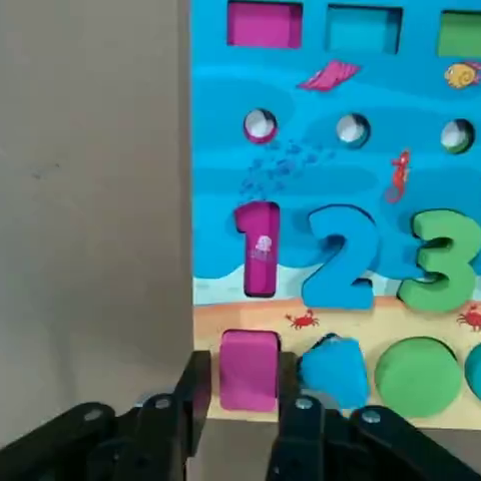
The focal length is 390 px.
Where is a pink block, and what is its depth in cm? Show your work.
Location: (248, 351)
Edges: (246, 408), (250, 330)
Apparent size = √((250 − 246)² + (408 − 330)²) = 78 px
Real size ≈ 3.3 cm
Distance = focal length × real size ÷ apparent size = 390 × 3.3 ÷ 78 = 16.5 cm
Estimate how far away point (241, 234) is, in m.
0.15
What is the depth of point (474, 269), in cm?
15.3
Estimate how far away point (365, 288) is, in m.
0.15
